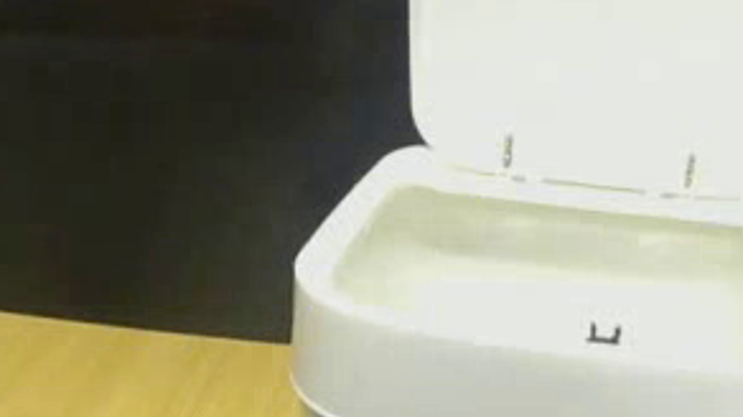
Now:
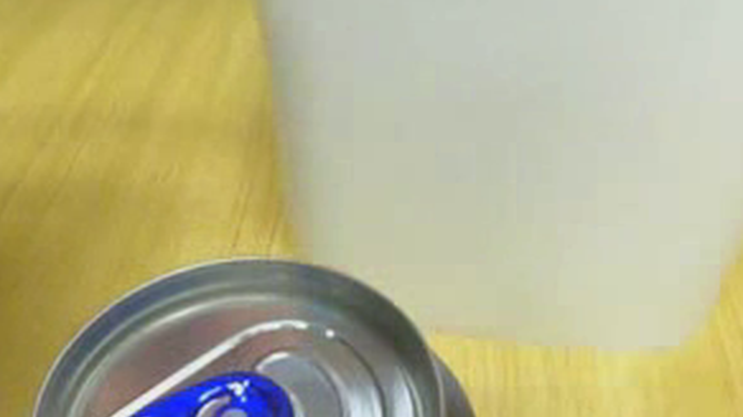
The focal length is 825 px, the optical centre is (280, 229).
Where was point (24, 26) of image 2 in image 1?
[78, 388]
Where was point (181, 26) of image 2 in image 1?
out of view
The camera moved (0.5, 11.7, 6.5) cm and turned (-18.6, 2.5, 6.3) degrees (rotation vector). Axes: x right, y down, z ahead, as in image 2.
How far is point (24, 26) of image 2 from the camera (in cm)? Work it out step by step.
In image 1: (78, 388)
Lens distortion: too large to triangulate
Estimated depth ≈ 53.5 cm
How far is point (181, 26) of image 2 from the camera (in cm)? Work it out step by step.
In image 1: out of view, so can't triangulate
Estimated depth ≈ 50.8 cm
